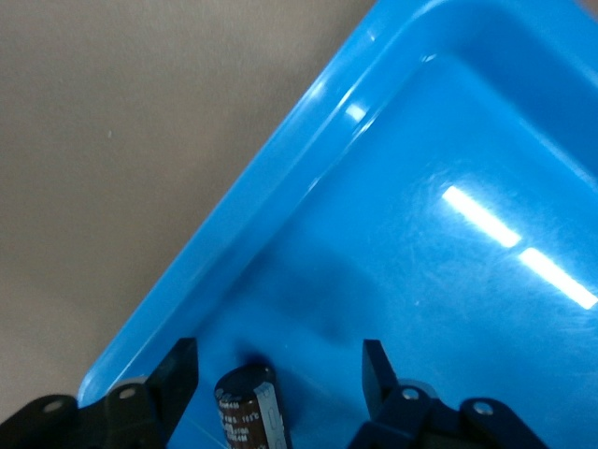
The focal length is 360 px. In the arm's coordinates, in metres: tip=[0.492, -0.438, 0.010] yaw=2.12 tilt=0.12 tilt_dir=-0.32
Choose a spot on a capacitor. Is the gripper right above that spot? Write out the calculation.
Capacitor: pixel (248, 395)
Spot straight below the gripper: (283, 350)
Gap right in the image ≈ -0.011 m
Gap up in the image ≈ -0.007 m
Image right, in the arm's axes = (cos(yaw), sin(yaw)) = (cos(2.12), sin(2.12)) = (-0.522, 0.853)
Image up, in the arm's axes = (-sin(yaw), cos(yaw)) = (-0.853, -0.522)
Move = gap right × image right + gap up × image up = -0.011 × (-0.522, 0.853) + (-0.007) × (-0.853, -0.522) = (0.012, -0.006) m
Target = tip + move = (0.492, -0.438) + (0.012, -0.006) = (0.504, -0.444) m
Distance to move = √(0.012² + (-0.006)²) = 0.013 m
Lined up (within 0.02 m)? 0.013 < 0.02, so yes
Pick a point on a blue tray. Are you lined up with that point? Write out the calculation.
Blue tray: pixel (414, 212)
Spot straight below the gripper: (283, 350)
Gap right in the image ≈ 0.060 m
Gap up in the image ≈ 0.068 m
Image right, in the arm's axes = (cos(yaw), sin(yaw)) = (cos(2.12), sin(2.12)) = (-0.522, 0.853)
Image up, in the arm's axes = (-sin(yaw), cos(yaw)) = (-0.853, -0.522)
Move = gap right × image right + gap up × image up = 0.060 × (-0.522, 0.853) + 0.068 × (-0.853, -0.522) = (-0.089, 0.016) m
Target = tip + move = (0.492, -0.438) + (-0.089, 0.016) = (0.403, -0.422) m
Distance to move = √((-0.089)² + 0.016²) = 0.090 m
Lined up (within 0.02 m)? 0.090 ≥ 0.02, so no
